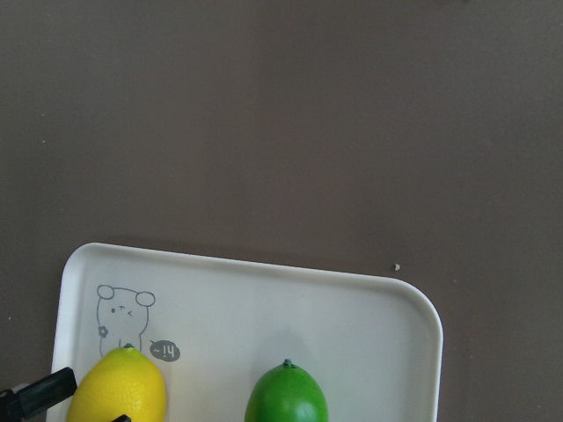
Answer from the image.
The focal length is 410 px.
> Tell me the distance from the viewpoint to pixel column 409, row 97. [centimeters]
~27.7 cm
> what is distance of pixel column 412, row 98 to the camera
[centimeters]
~27.7 cm
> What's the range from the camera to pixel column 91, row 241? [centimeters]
~36.3 cm
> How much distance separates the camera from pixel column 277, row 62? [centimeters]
~31.3 cm
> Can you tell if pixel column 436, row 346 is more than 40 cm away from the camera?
no
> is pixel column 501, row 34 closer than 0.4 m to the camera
yes
